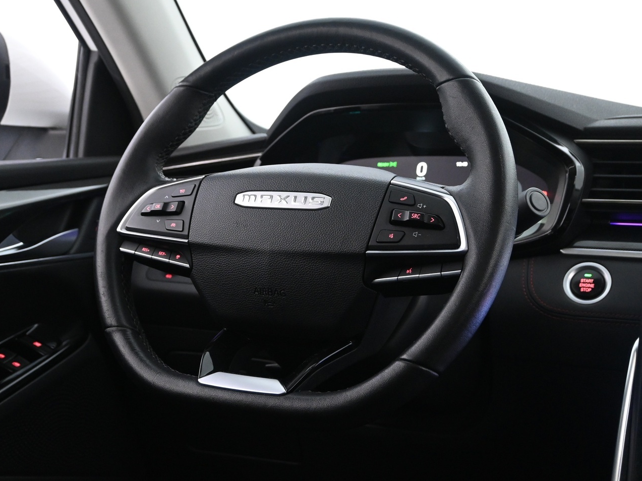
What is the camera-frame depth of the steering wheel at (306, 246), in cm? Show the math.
Edge pixels: (97, 227), (516, 225)
Physical size parallel to the image plane ~ 35.5 cm
Size in pixels = sqrt((516 - 97)**2 + (227 - 225)**2) = 419 px
Focal length ~ 890 px
Depth = focal length * physical size / size in pixels = 890 * 35.5 / 419 = 75.4 cm
